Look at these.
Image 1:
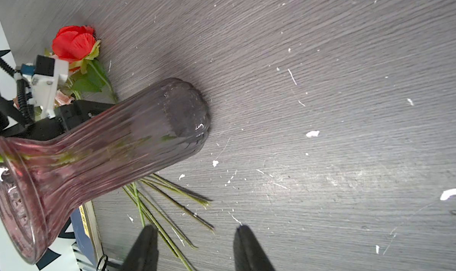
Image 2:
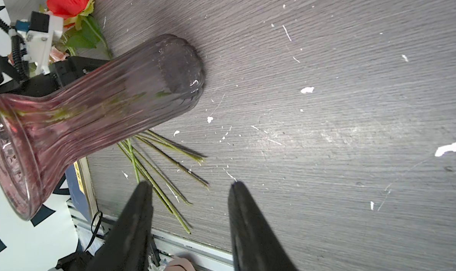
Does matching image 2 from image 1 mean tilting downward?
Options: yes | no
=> yes
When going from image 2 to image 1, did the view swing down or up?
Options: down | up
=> up
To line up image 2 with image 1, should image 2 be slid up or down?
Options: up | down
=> down
